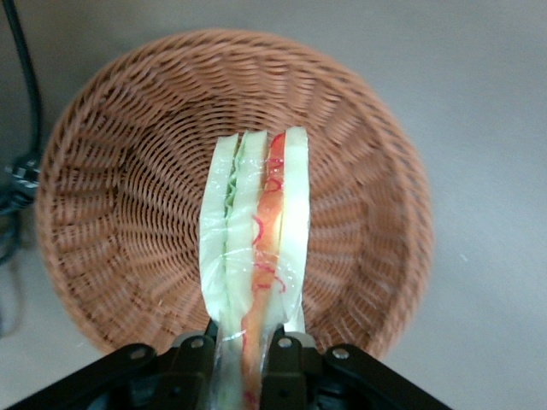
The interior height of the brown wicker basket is 0.05 metres.
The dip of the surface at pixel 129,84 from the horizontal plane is 60 deg.
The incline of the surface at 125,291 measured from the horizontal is 57 deg.
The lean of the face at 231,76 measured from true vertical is 32 deg.
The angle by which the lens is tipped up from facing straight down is 14 deg.
